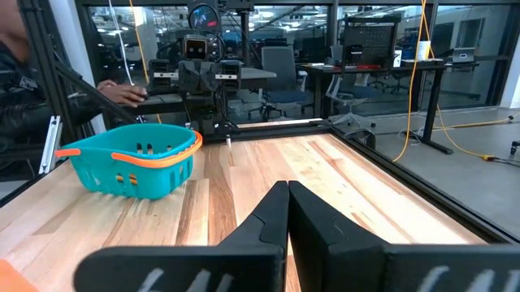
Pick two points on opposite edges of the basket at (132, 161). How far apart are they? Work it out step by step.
Actual span ≈ 21.0 cm
Opposite edges: (71, 161), (192, 161)
Apparent span = 192 - 71 = 121 px
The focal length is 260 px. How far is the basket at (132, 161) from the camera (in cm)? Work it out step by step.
Depth = focal length * actual span / apparent span = 260 * 21.0 / 121 = 45.1 cm
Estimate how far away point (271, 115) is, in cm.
357.6
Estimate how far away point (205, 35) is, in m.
0.625
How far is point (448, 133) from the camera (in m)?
3.472
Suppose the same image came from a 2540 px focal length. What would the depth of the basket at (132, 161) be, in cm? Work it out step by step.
Depth = focal length * actual span / apparent span = 2540 * 21.0 / 121 = 440.8 cm
